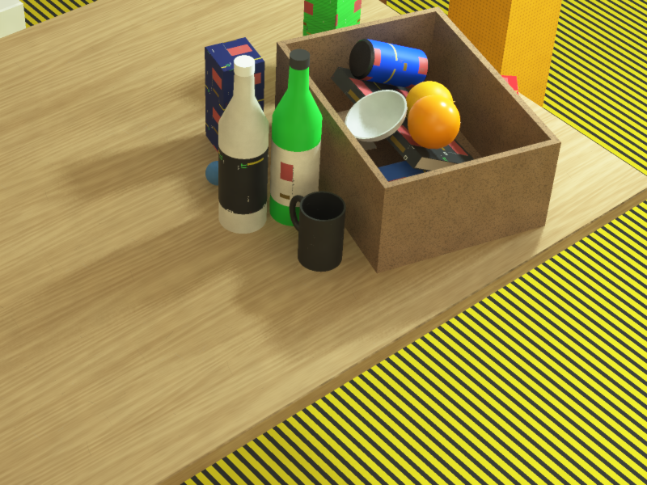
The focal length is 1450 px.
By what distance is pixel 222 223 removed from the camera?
2289mm

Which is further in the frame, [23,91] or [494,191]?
[23,91]

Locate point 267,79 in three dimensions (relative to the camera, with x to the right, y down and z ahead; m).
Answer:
(-0.100, -0.290, 2.589)

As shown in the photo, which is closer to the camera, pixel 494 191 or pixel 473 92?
pixel 494 191

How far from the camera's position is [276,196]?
7.455ft

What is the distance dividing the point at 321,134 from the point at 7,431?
68.6 cm

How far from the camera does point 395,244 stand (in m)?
2.202

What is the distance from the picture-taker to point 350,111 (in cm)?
230.2

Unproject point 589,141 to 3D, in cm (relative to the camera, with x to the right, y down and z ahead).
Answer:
(45.8, -17.4, 249.8)

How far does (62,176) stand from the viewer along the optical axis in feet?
7.755

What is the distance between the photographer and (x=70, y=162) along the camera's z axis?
2391 mm

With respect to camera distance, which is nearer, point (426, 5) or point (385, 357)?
point (385, 357)

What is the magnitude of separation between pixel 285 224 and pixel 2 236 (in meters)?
0.440

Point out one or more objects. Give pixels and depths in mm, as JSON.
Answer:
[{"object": "bottle", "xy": [243, 155], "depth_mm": 2176}, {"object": "mug", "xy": [319, 229], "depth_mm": 2167}]

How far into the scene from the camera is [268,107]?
8.295ft

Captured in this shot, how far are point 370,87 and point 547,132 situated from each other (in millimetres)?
319

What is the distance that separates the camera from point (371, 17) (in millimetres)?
2752

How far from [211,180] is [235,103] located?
0.768 ft
